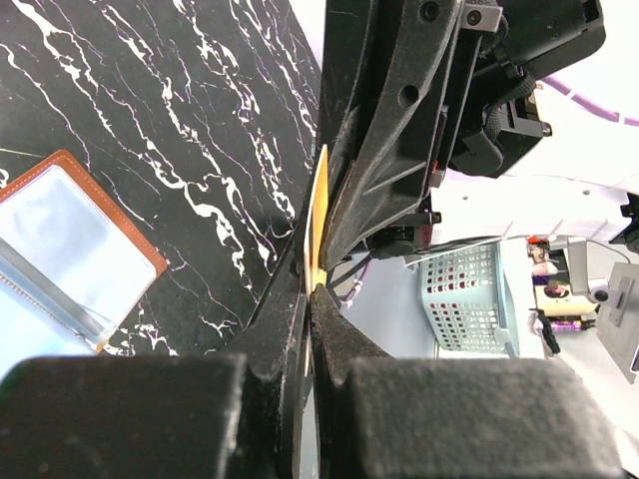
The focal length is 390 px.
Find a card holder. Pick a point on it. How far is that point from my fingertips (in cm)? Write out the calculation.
Where the fingertips would meet: pixel (307, 291), depth ≈ 14.9 cm
Card holder: pixel (76, 256), depth ≈ 22.9 cm
Ahead = object depth - fingertip depth = 22.9 - 14.9 = 8.0 cm
Right of the fingertips ≈ -13.8 cm
Down from the fingertips ≈ -1.0 cm
Total distance = sqrt(ahead^2 + right^2 + down^2) = sqrt(8.0^2 + (-13.8)^2 + (-1.0)^2) = 16.0 cm
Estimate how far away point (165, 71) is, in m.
0.33
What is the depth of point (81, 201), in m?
0.24
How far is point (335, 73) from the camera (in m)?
0.17
